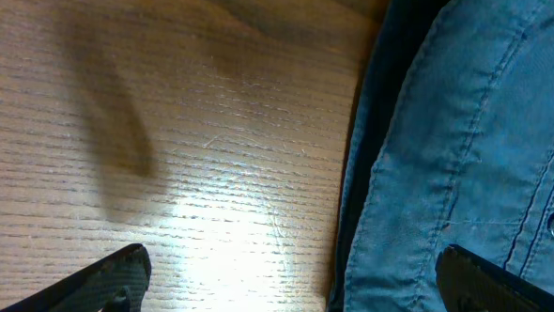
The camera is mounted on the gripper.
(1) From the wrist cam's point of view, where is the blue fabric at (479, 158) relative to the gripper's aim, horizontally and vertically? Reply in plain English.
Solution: The sideways and vertical offset from the gripper's axis to the blue fabric at (479, 158) is 8.5 centimetres right and 1.0 centimetres up.
